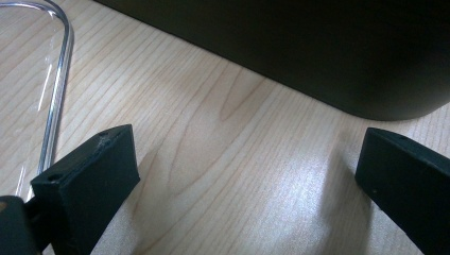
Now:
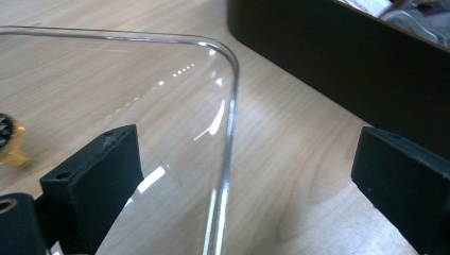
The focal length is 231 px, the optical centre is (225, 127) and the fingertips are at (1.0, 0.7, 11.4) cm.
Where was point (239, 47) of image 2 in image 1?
[77, 0]
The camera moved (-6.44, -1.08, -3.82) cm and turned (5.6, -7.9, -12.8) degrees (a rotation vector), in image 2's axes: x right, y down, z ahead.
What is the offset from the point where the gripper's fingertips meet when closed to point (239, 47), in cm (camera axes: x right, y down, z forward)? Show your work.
Same point in image 1: (77, 0)
Lens distortion: small
Corrected for the turn = (77, 0) rotated by (-5.6, 7.9, 12.8) degrees = (149, 12)
Parallax in x = 149 - 239 = -90 px
Pixels from centre = 149 - 225 = -76 px
Depth = (focal length · move right - pixels from centre · move ahead) / parallax = (231 · (-6.44) - (-76) · (-3.82)) / (-90) = (-1487.64 - 290.32) / (-90) = -1777.96 / (-90) = 19.8 cm
Right of the camera = (x - centre x) · depth / focal length = (239 - 225) · 19.8 / 231 = 1.2 cm
Down from the camera = (y - centre y) · depth / focal length = (47 - 127) · 19.8 / 231 = -6.9 cm
From the fingertips = (right, down, depth) - fingertips = (1.2, -6.9, 19.8) - (1.0, 0.7, 11.4) = (0.2, -7.6, 8.4) cm
Would the fingertips close on that exact spot? no
